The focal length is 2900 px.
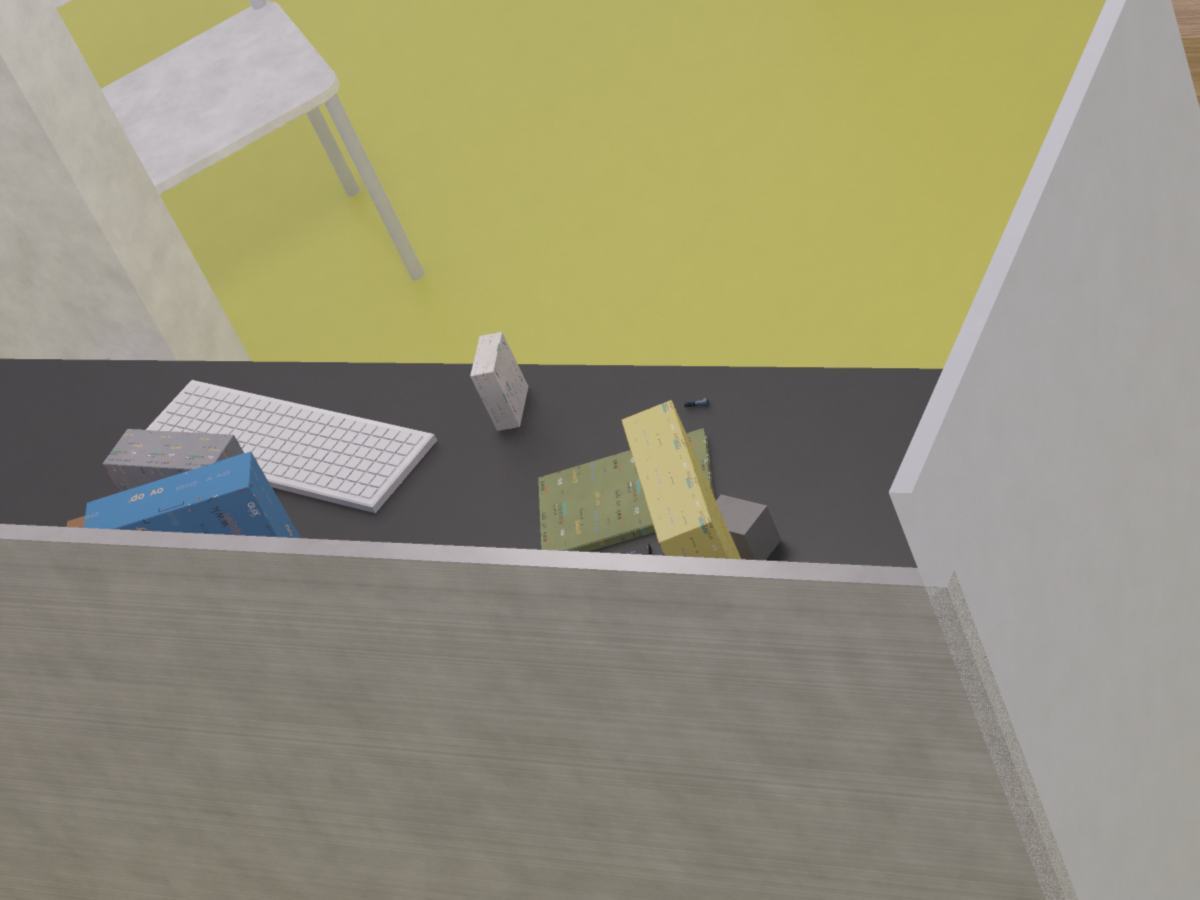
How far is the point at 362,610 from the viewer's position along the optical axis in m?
2.761

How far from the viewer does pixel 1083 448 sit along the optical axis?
2.671 meters

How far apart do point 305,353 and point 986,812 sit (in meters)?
3.006

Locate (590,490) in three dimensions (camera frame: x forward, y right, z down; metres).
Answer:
(3.367, -0.011, 0.047)

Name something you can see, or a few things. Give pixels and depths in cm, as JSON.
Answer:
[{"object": "box", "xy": [499, 381], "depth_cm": 348.0}]

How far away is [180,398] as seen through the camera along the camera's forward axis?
3.785 m

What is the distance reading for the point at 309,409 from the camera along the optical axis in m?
3.674

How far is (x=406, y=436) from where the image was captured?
355.7cm

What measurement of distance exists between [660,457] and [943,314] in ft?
6.684

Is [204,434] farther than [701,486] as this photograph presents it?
Yes

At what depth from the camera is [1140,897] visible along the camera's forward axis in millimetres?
2836

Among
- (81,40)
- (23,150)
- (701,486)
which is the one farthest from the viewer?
(81,40)

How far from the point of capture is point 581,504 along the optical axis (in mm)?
3354

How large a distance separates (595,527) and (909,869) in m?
0.731

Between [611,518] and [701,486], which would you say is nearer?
[701,486]

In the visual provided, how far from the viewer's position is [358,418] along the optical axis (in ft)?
11.888

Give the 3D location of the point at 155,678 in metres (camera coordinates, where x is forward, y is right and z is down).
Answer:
(2.998, -0.460, 0.236)

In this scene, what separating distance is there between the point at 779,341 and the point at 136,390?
144.4 centimetres
